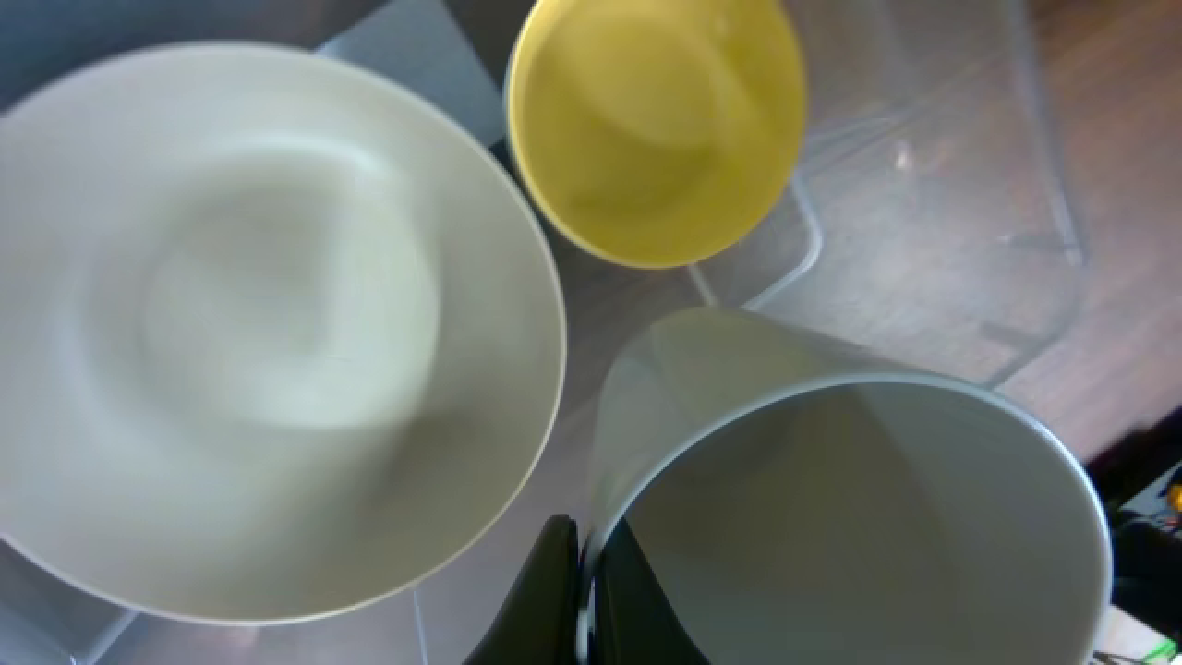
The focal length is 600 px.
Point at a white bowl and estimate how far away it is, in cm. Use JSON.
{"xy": [285, 329], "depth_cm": 25.0}
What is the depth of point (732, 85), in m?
0.267
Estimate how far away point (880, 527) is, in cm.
14.4
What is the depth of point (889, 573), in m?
0.137
